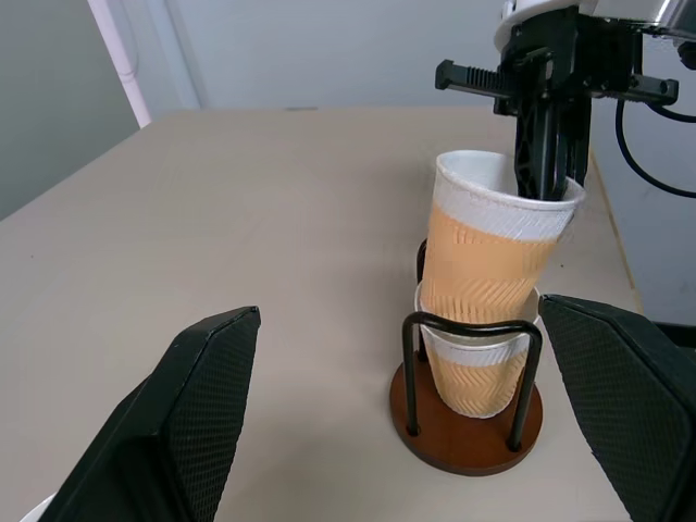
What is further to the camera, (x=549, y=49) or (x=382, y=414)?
(x=382, y=414)

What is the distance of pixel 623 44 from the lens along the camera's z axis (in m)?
0.18

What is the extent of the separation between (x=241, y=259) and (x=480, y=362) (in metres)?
0.27

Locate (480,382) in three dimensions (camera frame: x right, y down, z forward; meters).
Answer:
(0.074, 0.067, 0.239)

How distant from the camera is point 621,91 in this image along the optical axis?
190mm

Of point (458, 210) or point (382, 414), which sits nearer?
point (458, 210)

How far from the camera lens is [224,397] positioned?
7.9 cm

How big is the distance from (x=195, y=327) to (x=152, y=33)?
0.97 metres

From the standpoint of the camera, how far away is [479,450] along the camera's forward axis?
0.26 m

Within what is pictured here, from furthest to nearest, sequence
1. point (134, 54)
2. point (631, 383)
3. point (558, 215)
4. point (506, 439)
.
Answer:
point (134, 54), point (506, 439), point (558, 215), point (631, 383)

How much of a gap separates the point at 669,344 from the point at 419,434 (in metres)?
0.22

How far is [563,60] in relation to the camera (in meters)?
0.18

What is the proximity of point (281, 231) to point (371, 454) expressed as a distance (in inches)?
10.15

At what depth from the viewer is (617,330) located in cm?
7.5

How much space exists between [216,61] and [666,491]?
986 mm

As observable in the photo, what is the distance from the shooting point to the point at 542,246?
191mm

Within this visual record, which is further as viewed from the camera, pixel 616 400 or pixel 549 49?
pixel 549 49

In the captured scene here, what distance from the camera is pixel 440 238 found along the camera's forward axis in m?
0.21

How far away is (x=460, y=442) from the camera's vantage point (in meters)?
0.26

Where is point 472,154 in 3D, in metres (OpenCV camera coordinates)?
(0.066, -0.057, 0.227)

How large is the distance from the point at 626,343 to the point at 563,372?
1.01 inches

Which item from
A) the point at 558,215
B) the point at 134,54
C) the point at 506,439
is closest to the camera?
the point at 558,215

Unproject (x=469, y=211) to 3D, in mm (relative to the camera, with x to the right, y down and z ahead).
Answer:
(53, -23, 189)
